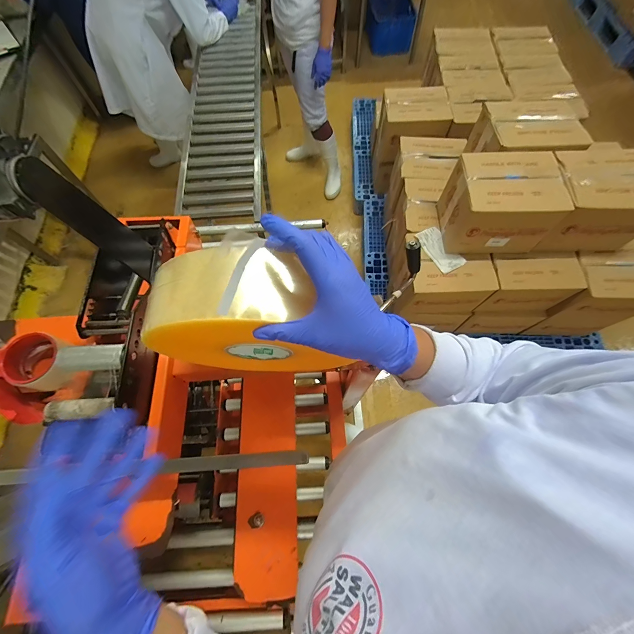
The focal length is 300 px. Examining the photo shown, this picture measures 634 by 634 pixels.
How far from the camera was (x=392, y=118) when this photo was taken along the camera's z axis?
59.60 inches

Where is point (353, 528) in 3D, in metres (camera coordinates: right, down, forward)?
(0.030, 0.171, 0.240)

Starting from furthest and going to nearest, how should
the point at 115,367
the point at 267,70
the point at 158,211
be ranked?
1. the point at 267,70
2. the point at 158,211
3. the point at 115,367

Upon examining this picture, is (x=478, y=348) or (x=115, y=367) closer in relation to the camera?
(x=478, y=348)

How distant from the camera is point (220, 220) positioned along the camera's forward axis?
1.047 m

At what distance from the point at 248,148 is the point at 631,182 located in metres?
1.326

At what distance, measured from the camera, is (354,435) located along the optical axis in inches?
50.71

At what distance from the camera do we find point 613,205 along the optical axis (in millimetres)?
935

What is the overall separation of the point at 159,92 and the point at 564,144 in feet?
5.760

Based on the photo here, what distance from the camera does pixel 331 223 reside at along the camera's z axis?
213.5 centimetres

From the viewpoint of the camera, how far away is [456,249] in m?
1.192

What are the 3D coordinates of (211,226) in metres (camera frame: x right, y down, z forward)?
(-0.365, -0.315, 1.034)

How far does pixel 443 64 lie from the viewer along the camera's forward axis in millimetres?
1622

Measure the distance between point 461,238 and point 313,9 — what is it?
1223 millimetres

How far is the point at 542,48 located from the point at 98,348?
2.321m

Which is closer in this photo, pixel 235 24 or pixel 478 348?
pixel 478 348

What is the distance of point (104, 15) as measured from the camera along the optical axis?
122.2 centimetres

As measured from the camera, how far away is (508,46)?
163.3 cm

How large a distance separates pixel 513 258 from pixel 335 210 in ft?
4.209

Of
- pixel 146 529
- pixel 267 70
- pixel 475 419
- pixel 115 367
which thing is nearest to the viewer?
pixel 475 419

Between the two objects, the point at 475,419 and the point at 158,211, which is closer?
the point at 475,419

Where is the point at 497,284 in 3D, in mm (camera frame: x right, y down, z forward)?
(693, -125, 1148)

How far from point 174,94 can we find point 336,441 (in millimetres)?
1809
